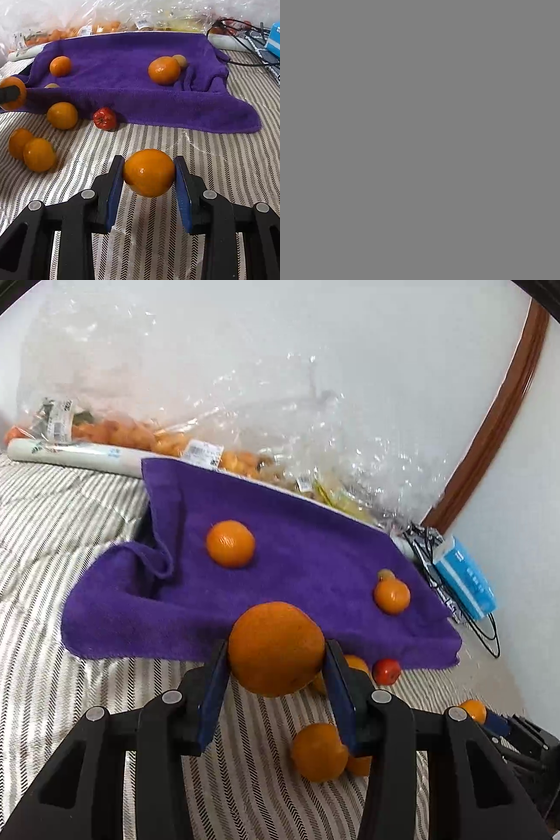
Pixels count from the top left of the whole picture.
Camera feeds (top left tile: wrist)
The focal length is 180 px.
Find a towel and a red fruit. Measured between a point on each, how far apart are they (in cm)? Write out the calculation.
Towel: pixel (122, 80), depth ≈ 25.6 cm
Red fruit: pixel (104, 118), depth ≈ 18.0 cm
Difference in the image plane ≈ 5.4 cm
Depth difference = 25.6 - 18.0 = 7.6 cm
Distance = sqrt(difference in the image plane^2 + depth difference^2) = sqrt(5.4^2 + 7.6^2) = 9.3 cm
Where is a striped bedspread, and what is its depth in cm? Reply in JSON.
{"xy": [276, 164], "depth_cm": 13.9}
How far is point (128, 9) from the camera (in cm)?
40.6
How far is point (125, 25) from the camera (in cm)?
39.6
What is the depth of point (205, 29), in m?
0.313
